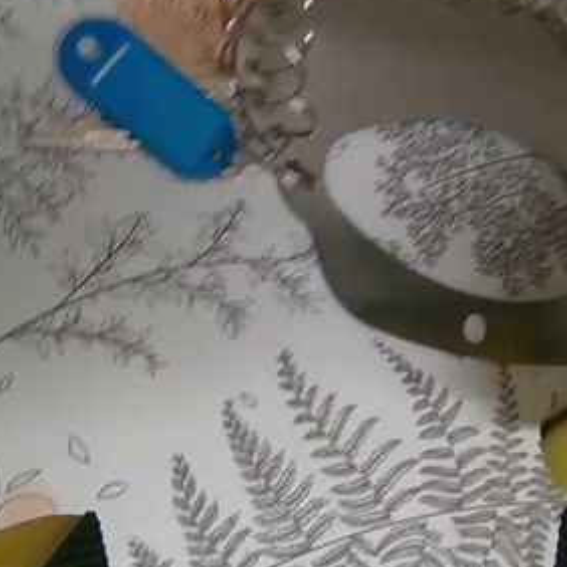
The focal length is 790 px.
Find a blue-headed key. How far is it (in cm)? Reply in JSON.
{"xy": [115, 73], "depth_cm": 18.8}
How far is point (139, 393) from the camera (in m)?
0.184
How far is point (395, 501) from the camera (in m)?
0.214
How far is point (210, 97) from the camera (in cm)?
19.8
